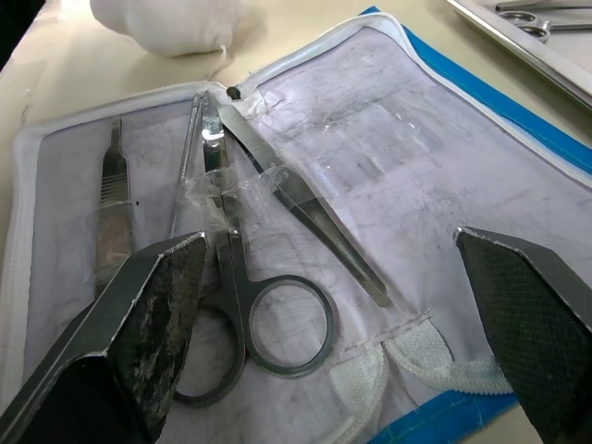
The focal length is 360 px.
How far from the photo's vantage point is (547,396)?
0.207 feet

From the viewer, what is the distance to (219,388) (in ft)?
0.268

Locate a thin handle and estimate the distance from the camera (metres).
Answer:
(114, 198), 0.117 metres

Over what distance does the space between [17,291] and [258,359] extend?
2.69 inches

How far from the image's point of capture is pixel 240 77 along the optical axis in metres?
0.167

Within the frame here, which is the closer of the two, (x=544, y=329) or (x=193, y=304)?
(x=544, y=329)

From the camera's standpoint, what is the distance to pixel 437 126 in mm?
124

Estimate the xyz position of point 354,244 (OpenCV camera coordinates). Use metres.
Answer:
(0.017, 0.007, 0.104)

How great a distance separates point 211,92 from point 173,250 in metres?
0.091

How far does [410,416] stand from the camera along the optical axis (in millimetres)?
77

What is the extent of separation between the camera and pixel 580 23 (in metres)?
0.165

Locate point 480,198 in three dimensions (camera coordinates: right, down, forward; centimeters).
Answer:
(5.5, -0.6, 10.7)

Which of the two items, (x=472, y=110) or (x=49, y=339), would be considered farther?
(x=472, y=110)

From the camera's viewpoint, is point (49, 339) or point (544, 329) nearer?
point (544, 329)

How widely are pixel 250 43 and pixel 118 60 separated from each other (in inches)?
2.91

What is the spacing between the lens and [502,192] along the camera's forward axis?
0.107 m

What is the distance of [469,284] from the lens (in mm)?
91
